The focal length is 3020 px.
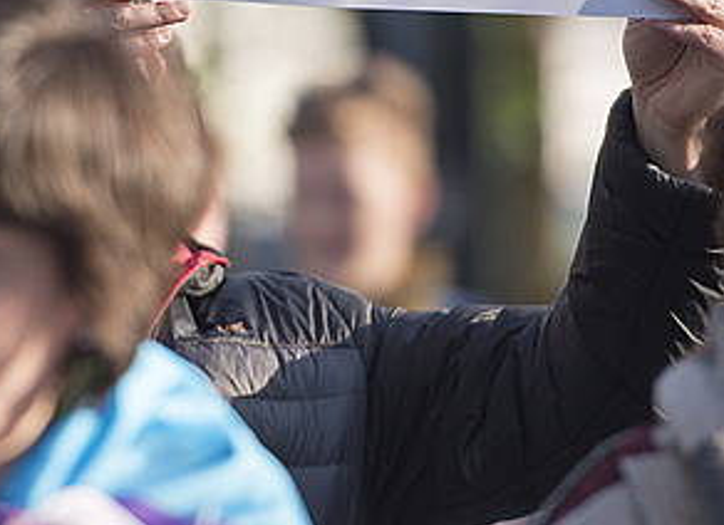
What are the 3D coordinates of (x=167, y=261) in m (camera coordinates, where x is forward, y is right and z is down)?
(2.90, -0.19, 0.00)

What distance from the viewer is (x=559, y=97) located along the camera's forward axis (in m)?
14.8

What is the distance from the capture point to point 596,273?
12.0 ft

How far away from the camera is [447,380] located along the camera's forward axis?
12.3 ft

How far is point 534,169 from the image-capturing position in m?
12.1

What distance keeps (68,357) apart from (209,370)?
0.81 meters

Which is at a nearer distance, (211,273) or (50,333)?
(50,333)

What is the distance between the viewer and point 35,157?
8.75ft

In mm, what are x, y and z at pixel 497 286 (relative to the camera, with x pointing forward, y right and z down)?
(11742, 523, 91)

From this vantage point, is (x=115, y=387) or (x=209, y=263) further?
(x=209, y=263)

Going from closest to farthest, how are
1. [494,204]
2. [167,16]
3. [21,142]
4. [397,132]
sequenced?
[21,142] < [167,16] < [397,132] < [494,204]

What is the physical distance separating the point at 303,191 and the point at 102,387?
12.0ft

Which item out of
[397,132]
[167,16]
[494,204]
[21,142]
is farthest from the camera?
[494,204]

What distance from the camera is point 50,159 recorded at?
2680 mm

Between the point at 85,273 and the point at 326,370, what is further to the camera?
the point at 326,370

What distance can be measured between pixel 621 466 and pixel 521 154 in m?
9.21

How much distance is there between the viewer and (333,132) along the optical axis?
6.49m

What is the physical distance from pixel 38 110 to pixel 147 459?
1.21 feet

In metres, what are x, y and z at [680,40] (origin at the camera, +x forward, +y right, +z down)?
(3.66, 0.39, -0.27)

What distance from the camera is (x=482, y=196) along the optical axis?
11460 mm

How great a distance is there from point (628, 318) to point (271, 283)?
17.5 inches

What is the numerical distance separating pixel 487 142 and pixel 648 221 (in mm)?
8167

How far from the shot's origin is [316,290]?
3768mm
